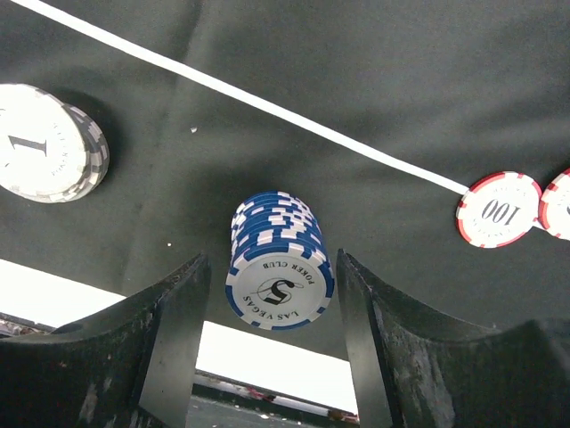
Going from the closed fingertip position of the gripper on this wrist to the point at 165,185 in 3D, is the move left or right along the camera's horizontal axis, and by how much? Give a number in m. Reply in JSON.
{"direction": "left", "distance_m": 0.050}

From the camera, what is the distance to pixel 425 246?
0.584 ft

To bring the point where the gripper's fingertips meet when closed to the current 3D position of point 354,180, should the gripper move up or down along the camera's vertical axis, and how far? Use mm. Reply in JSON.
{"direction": "up", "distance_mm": 36}

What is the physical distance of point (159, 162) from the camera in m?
0.15

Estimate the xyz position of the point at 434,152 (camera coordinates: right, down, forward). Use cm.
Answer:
(6.5, -2.8, 15.5)

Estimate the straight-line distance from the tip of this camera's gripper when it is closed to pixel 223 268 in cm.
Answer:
4.3

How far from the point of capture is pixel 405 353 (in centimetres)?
6.4

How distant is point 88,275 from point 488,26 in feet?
0.71

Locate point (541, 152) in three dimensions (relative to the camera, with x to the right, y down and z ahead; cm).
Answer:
(11.5, -2.9, 15.6)

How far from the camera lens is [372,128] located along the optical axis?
15.0 cm

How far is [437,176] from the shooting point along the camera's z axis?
16.0 cm

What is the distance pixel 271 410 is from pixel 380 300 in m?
0.19

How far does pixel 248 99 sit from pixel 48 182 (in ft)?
0.27

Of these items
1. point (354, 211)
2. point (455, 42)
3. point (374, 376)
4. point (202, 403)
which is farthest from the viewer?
point (202, 403)

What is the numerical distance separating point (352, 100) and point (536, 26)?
0.243 ft

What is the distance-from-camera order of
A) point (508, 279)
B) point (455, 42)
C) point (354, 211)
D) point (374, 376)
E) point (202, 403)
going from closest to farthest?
point (374, 376)
point (455, 42)
point (354, 211)
point (508, 279)
point (202, 403)

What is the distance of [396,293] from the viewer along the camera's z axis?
0.10 m

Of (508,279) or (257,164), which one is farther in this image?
(508,279)

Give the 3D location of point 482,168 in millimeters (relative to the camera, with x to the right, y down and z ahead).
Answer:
(89, -21, 159)

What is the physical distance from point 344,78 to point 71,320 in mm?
194

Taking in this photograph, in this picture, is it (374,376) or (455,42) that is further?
(455,42)

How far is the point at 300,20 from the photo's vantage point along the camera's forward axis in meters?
0.13

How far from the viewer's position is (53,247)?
0.17 m

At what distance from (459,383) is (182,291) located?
3.18 inches

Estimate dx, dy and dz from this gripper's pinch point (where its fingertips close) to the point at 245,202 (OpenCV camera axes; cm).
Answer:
(-1.3, -2.6, 1.2)

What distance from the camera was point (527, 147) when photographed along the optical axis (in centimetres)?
15.5

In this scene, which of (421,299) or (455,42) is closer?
(455,42)
